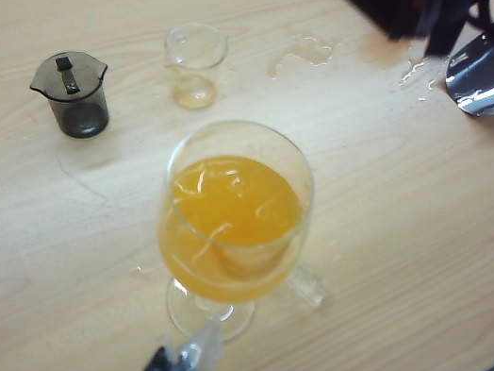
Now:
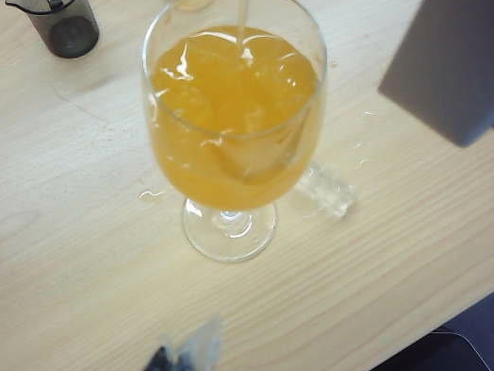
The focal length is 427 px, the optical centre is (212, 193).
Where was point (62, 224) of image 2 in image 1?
[51, 293]
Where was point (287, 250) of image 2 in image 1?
[264, 337]
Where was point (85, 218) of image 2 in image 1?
[74, 289]
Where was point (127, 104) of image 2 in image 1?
[127, 184]
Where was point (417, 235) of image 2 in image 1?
[384, 332]
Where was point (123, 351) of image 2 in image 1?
out of view
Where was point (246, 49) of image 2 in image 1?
moved
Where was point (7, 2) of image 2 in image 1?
[31, 87]
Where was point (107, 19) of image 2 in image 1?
[116, 107]
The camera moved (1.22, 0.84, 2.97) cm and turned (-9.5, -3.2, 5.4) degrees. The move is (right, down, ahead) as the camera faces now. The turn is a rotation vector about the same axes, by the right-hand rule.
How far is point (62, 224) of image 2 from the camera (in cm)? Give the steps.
Same point in image 1: (51, 293)
Lens distortion: small
Corrected for the turn = (51, 293) rotated by (9.5, 3.2, -5.4) degrees = (88, 232)
Disparity in x = 88 - 62 = 26 px
Pixels from centre = 88 - 212 = -124 px
Depth = (focal length * move right - pixels from centre * move ahead) / disparity = (427 * 1.22 - (-124) * 2.97) / 26 = (520.94 - (-368.28)) / 26 = 889.22 / 26 = 34.2 cm
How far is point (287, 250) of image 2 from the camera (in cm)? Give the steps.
Same point in image 1: (264, 337)
Lens distortion: small
Corrected for the turn = (264, 337) rotated by (9.5, 3.2, -5.4) degrees = (296, 256)
Disparity in x = 296 - 287 = 9 px, too small to triangulate
Estimated depth ≈ 32.5 cm
